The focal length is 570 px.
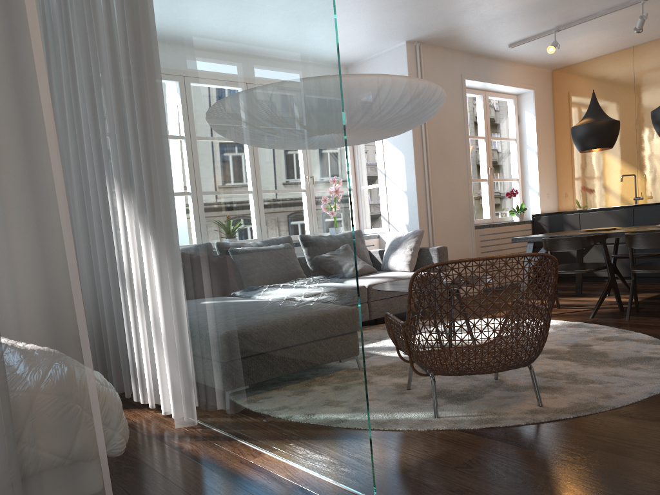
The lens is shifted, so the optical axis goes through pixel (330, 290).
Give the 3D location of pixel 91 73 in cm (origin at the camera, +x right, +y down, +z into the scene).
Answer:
(-128, -117, 307)

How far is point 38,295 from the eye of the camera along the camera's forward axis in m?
1.19

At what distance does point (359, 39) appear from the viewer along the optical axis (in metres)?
5.76

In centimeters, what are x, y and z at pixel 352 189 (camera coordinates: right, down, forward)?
(27, -120, 678)

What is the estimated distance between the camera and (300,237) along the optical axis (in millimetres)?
1962

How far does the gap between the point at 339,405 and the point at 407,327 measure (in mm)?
724

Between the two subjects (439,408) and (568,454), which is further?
(439,408)

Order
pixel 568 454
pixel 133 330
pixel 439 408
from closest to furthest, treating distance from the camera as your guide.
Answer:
1. pixel 568 454
2. pixel 439 408
3. pixel 133 330

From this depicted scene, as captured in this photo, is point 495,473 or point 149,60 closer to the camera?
point 495,473

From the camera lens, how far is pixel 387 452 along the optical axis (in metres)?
2.23

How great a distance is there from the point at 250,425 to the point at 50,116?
5.11 feet

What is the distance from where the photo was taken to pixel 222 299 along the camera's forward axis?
96.9 inches

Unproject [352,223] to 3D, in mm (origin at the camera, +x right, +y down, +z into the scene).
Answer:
(70, -206, 1749)

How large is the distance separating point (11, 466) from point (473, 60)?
6.69m

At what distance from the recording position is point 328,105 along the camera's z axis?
1758 mm

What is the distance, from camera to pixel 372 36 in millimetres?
5703

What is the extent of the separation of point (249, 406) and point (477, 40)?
5.25 metres

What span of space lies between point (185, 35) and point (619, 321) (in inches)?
146

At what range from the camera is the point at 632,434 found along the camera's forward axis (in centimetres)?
219

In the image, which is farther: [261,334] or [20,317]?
[261,334]

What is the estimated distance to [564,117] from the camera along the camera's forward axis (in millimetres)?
7647

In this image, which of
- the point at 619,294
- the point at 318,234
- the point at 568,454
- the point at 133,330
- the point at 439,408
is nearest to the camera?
the point at 318,234

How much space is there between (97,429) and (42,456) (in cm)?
13
